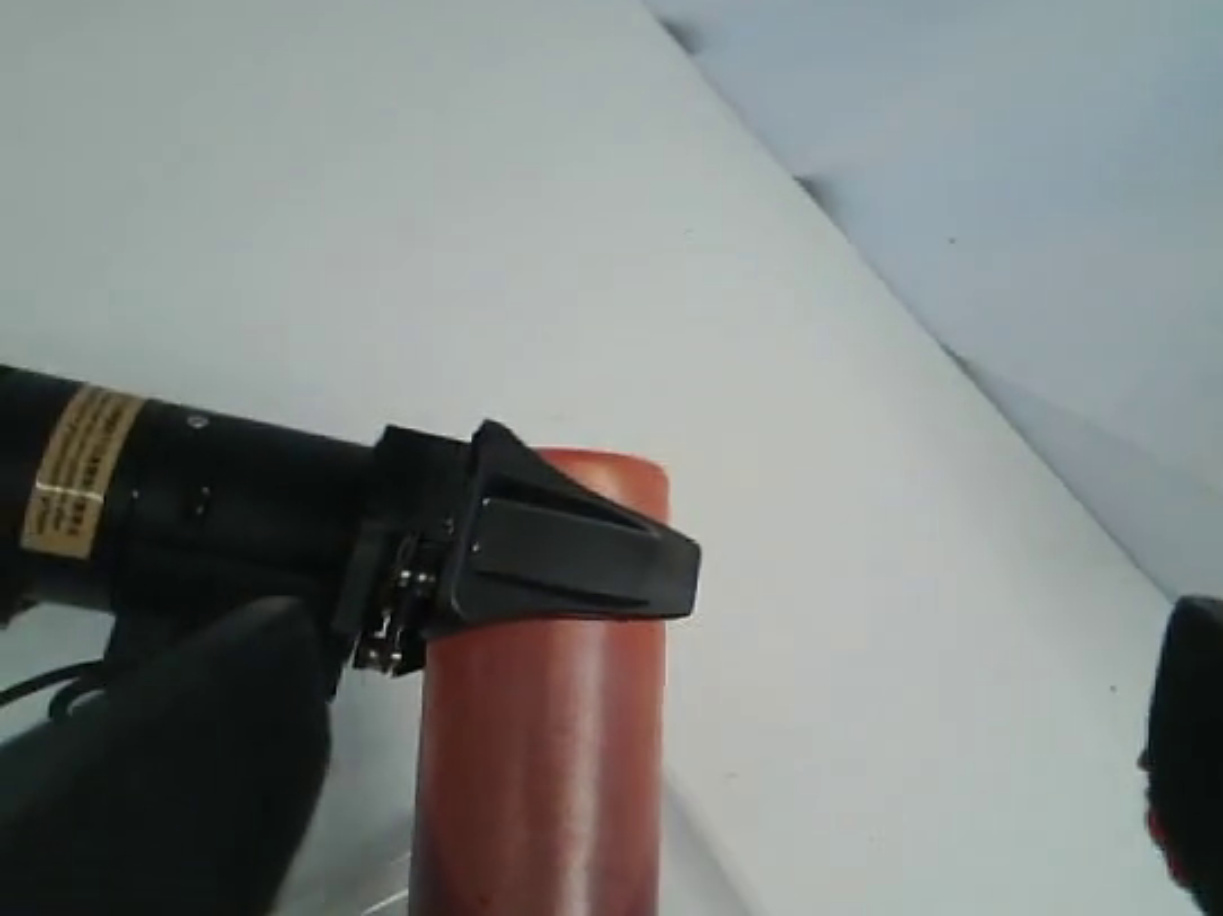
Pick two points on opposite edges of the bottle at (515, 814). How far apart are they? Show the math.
Physical size ~ 6.6 cm
Edge pixels: (416, 812), (657, 818)
Size in pixels = sqrt((657 - 416)**2 + (818 - 812)**2) = 241 px
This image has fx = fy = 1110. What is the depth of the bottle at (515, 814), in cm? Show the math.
Distance = focal length * physical size / size in pixels = 1110 * 6.6 / 241 = 30.4 cm
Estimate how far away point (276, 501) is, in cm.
28.8
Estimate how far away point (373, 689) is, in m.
0.466
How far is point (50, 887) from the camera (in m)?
0.075
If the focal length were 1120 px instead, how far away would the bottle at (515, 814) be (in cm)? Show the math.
Distance = focal length * physical size / size in pixels = 1120 * 6.6 / 241 = 30.7 cm
